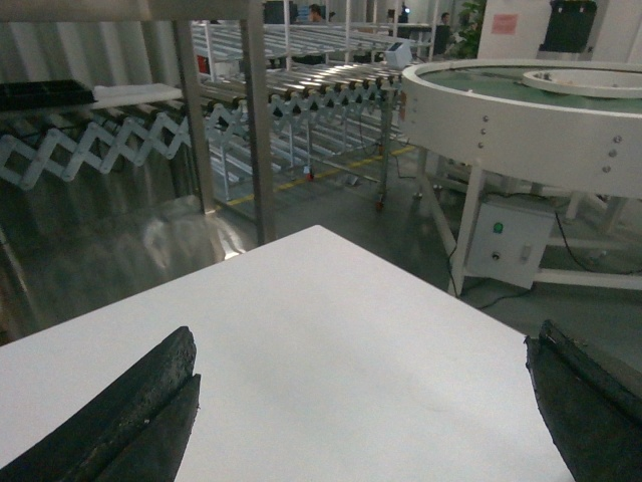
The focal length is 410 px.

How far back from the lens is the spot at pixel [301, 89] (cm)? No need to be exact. 194
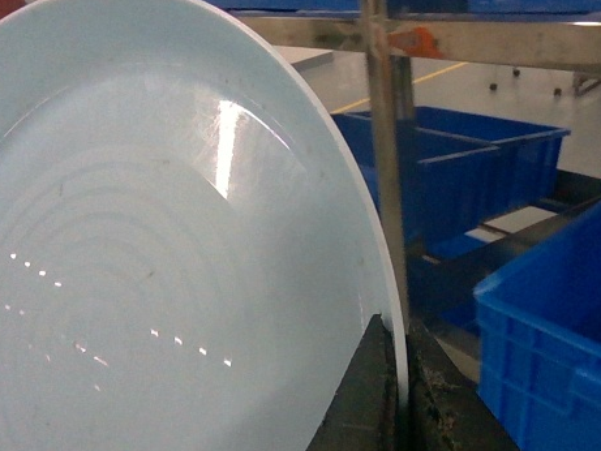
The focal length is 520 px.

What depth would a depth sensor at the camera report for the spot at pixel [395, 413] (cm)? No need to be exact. 8
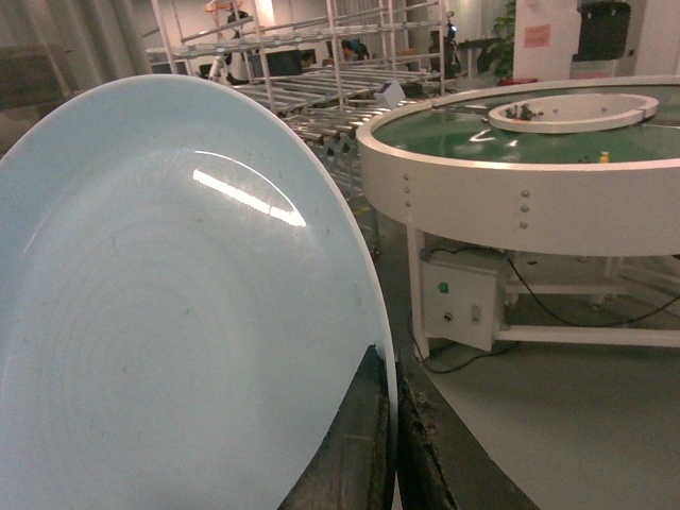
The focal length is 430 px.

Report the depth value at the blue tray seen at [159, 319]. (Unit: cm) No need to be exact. 13
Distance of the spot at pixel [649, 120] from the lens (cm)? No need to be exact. 154
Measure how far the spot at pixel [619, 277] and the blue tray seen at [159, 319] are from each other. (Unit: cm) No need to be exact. 207
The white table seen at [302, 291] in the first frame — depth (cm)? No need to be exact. 55
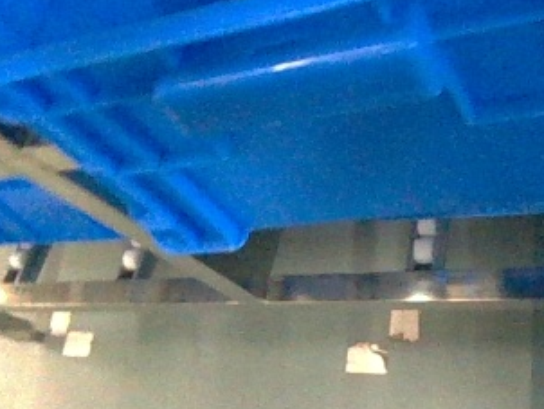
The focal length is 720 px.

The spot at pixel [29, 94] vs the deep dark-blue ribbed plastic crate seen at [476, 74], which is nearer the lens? deep dark-blue ribbed plastic crate seen at [476, 74]
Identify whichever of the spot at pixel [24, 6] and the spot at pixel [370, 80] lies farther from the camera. spot at pixel [24, 6]
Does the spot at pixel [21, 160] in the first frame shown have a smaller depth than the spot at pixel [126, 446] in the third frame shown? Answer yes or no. no
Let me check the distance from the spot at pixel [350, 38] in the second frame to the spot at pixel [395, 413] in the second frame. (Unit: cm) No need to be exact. 61
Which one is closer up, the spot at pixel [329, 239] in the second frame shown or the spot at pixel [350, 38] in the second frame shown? spot at pixel [329, 239] in the second frame shown
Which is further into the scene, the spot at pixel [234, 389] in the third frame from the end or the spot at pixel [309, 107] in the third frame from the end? spot at pixel [234, 389] in the third frame from the end
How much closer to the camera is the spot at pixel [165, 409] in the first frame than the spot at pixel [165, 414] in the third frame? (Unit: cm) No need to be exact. 5
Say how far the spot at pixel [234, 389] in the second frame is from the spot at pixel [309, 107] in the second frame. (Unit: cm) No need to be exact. 6
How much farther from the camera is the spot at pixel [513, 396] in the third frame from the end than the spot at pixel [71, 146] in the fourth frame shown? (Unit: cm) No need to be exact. 14
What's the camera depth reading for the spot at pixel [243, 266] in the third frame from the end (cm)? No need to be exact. 12
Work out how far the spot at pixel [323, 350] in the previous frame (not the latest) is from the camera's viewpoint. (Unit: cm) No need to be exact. 11
